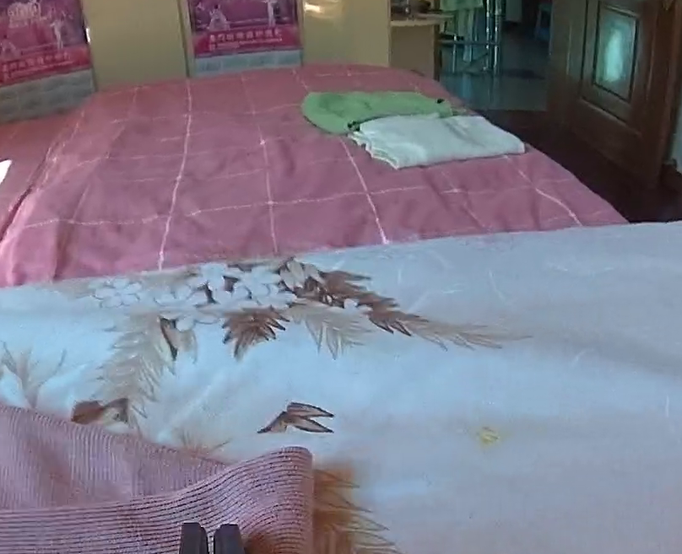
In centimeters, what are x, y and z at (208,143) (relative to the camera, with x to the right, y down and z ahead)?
(-24.4, -26.0, 117.6)

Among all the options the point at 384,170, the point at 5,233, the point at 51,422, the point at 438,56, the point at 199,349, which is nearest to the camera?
the point at 51,422

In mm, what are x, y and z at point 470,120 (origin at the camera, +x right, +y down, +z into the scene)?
(269, -321, 1242)

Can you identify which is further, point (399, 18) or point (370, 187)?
point (399, 18)

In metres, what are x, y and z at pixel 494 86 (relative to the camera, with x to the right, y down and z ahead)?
(0.996, -1.217, 3.803)

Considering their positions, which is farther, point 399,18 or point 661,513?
point 399,18

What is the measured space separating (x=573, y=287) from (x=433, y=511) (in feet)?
0.467

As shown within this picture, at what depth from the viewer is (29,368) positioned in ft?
0.721

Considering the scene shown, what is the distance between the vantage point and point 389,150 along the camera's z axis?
1097 mm

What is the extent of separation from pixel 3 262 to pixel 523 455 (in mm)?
816

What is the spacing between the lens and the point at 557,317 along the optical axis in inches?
9.97

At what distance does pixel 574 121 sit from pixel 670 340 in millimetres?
3161

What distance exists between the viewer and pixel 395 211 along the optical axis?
908mm

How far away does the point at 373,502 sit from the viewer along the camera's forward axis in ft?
0.572

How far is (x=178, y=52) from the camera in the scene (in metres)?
2.111

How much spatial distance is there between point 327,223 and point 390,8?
1687mm

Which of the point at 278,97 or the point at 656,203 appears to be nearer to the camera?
the point at 278,97

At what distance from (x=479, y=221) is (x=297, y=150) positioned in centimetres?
39.2

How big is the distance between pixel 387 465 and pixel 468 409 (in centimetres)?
3.8

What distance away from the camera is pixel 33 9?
74.39 inches

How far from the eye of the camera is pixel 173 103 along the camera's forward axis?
146.6cm

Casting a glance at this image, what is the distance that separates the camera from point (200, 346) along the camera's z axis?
0.751ft

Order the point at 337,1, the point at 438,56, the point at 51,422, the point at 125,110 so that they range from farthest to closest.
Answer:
the point at 438,56 → the point at 337,1 → the point at 125,110 → the point at 51,422
